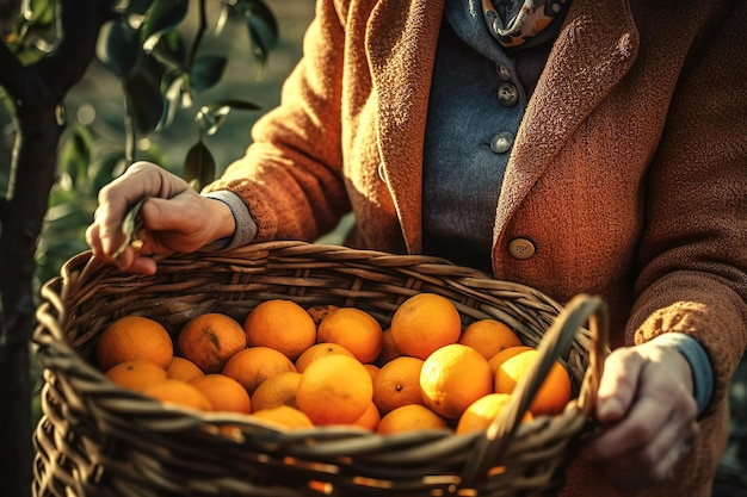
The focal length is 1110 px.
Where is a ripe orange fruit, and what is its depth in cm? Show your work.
Location: (485, 412)
Opposite edges: (457, 423), (529, 411)
Span in the image = √((529 − 457)² + (423 − 411)²) = 73 px
Actual span ≈ 6.7 cm
Depth = focal length × actual span / span in the image = 1110 × 6.7 / 73 = 101.9 cm
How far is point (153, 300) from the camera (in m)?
1.211
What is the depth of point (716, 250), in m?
1.159
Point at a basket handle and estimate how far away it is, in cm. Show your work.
Location: (538, 376)
Opposite edges: (462, 483), (605, 304)
Span in the image = √((605 − 462)² + (483 − 304)²) = 229 px
Actual span ≈ 18.6 cm
Depth = focal length × actual span / span in the image = 1110 × 18.6 / 229 = 90.2 cm
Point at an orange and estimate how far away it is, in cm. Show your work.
Location: (134, 342)
Opposite edges: (97, 346), (171, 340)
Span in the image = √((171 − 97)² + (346 − 340)²) = 74 px
Actual span ≈ 7.5 cm
Depth = focal length × actual span / span in the image = 1110 × 7.5 / 74 = 112.5 cm
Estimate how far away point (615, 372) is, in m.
0.974
